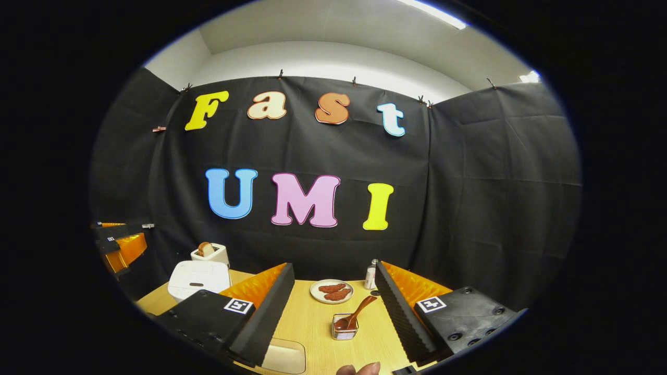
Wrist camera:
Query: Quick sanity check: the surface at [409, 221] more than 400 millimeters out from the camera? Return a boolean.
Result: true
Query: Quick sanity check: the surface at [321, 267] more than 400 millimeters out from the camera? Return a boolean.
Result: true
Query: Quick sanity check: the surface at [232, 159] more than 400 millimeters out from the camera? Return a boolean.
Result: true
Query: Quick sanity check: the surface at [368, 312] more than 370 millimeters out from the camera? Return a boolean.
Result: true
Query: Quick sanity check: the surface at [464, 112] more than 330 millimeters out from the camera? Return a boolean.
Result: true
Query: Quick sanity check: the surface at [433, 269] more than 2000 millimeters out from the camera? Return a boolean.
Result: false
